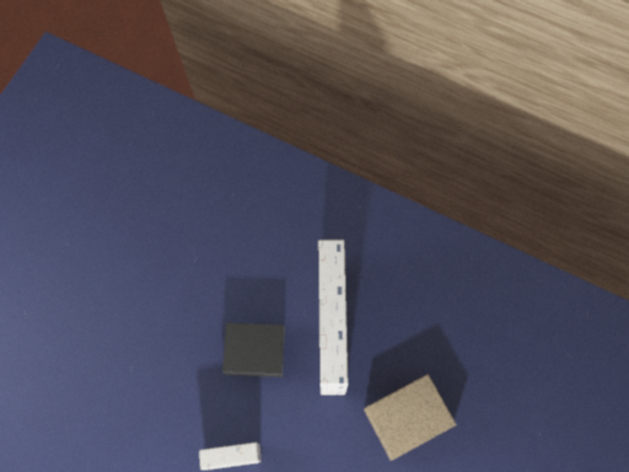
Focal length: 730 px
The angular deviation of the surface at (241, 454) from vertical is 90°.
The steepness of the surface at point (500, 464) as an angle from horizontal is 0°.
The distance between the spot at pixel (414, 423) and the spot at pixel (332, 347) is 0.169 m.
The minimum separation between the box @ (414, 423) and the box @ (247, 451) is 0.152 m.
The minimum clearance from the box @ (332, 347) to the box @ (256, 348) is 0.052 m.
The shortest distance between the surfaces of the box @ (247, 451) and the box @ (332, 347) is 0.109 m.
